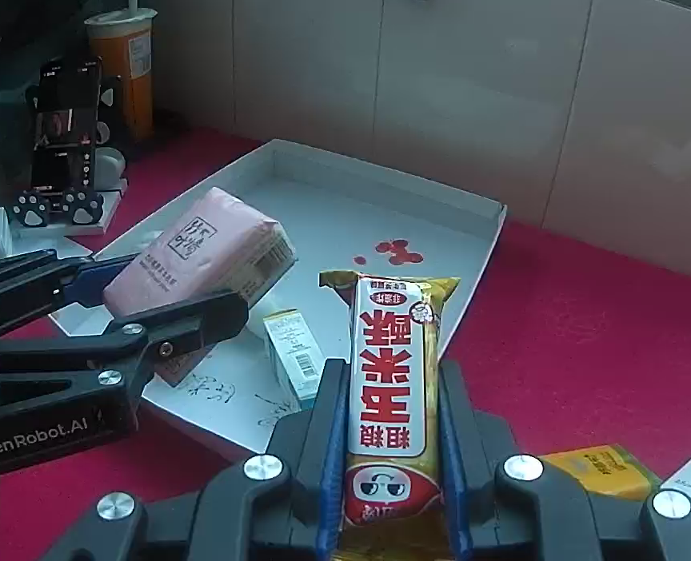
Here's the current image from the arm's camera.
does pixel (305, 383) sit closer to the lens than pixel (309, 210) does yep
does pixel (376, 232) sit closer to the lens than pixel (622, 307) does nope
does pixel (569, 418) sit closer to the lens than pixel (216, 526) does nope
